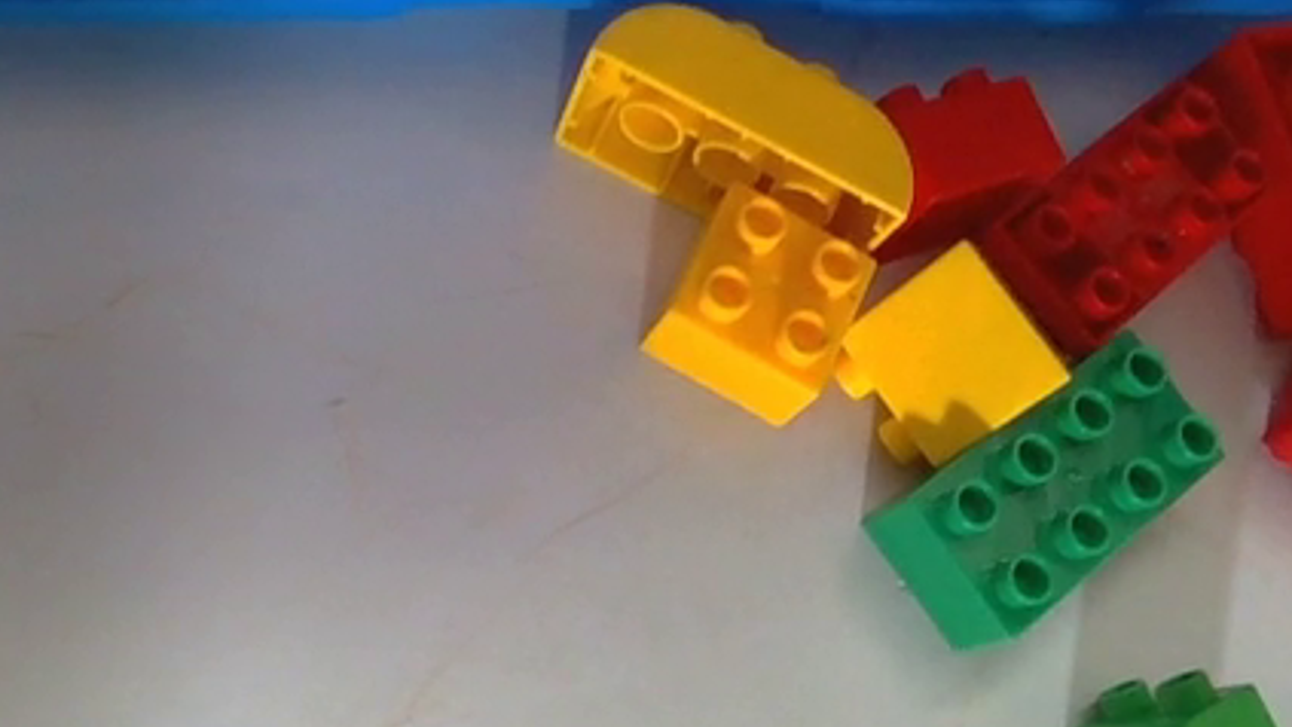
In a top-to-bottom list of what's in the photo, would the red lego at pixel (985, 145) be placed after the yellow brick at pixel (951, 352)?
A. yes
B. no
B. no

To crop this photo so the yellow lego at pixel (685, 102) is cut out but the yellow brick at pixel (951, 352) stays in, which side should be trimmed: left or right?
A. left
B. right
A. left

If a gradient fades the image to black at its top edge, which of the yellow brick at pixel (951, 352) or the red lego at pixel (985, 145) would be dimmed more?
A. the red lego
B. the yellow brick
A. the red lego

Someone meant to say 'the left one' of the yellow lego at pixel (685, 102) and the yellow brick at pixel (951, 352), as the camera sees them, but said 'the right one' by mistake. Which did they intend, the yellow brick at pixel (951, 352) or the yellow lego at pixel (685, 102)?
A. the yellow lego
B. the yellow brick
A. the yellow lego

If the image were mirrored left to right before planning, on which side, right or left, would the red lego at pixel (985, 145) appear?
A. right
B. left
B. left

